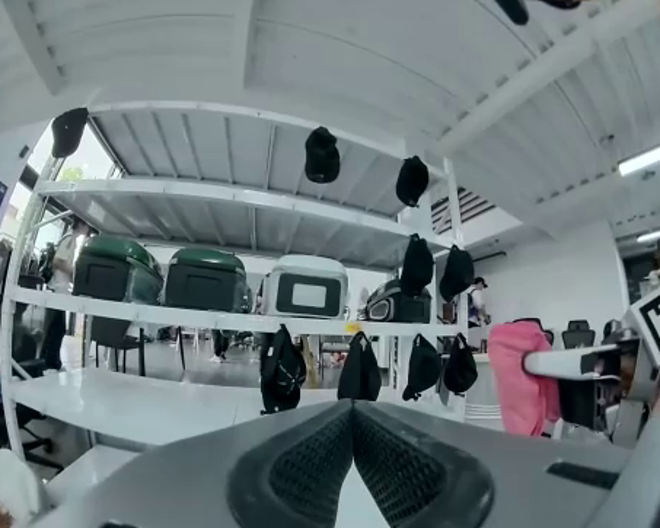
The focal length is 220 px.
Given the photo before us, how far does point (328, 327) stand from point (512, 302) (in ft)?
14.166

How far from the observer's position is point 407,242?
1.028 m

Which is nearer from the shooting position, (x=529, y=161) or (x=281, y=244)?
(x=281, y=244)

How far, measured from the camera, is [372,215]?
1.613 metres

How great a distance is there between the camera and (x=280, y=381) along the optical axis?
0.573 meters

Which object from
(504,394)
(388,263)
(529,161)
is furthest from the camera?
(529,161)

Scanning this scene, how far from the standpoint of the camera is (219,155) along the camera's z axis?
1.108 m

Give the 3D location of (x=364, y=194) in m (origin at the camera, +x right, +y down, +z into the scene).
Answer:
(0.223, -0.455, 1.416)

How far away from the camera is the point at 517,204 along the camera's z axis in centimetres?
248.0

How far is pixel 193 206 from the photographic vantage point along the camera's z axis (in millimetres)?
832

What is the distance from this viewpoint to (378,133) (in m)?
1.796

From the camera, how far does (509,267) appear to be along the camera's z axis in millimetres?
3536

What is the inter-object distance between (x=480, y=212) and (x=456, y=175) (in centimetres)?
196.4

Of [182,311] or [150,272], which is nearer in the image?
[182,311]

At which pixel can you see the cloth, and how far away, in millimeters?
[520,371], 178 millimeters

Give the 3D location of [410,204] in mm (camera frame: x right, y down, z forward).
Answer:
(362, -277, 969)

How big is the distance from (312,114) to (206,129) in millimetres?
1025

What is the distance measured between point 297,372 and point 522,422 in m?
0.557
